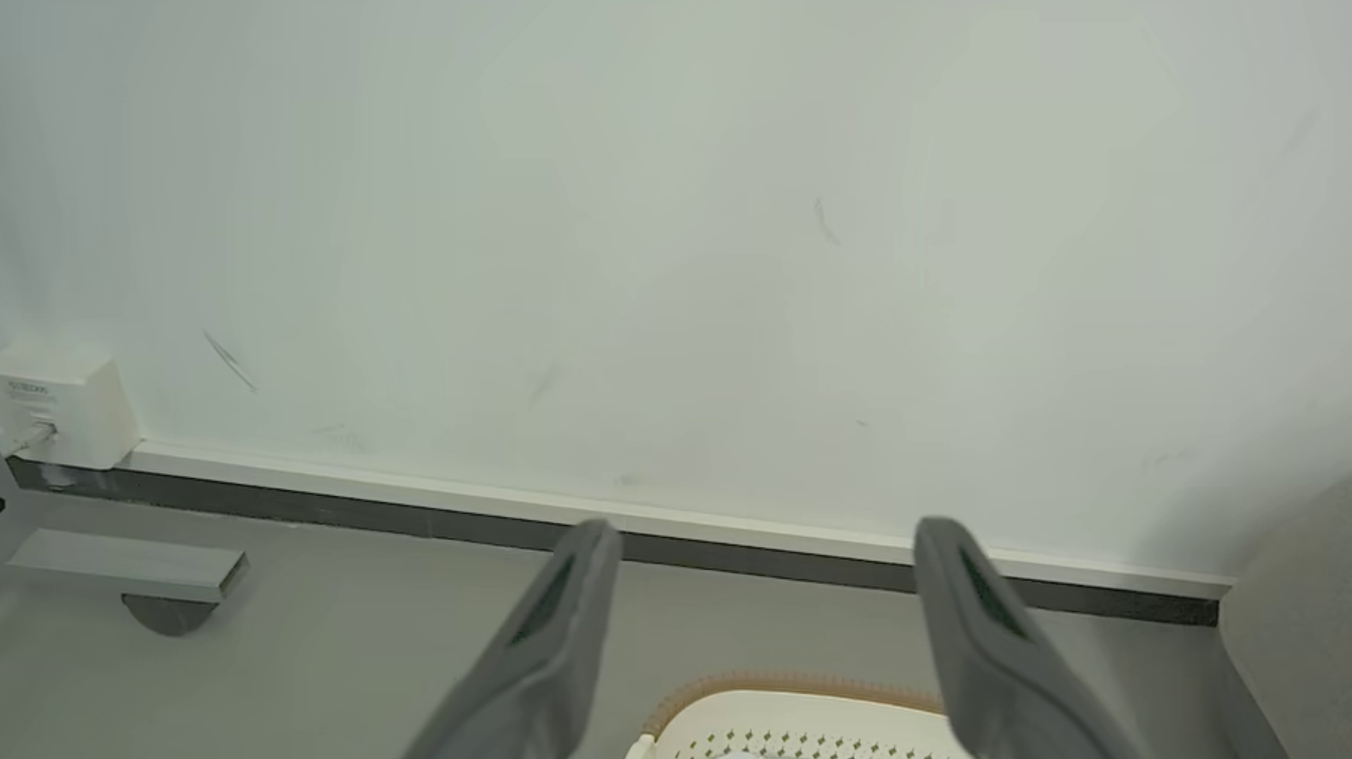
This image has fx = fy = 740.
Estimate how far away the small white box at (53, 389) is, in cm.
62.0
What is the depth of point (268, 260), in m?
0.574
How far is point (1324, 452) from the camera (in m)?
0.695
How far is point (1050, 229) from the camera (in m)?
0.564
